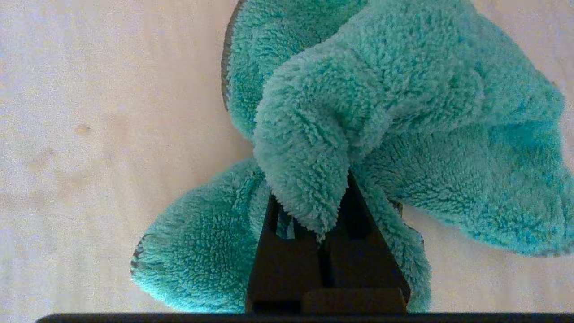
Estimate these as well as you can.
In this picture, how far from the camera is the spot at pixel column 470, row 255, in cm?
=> 14.2 cm.
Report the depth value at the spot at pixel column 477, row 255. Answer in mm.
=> 142 mm.
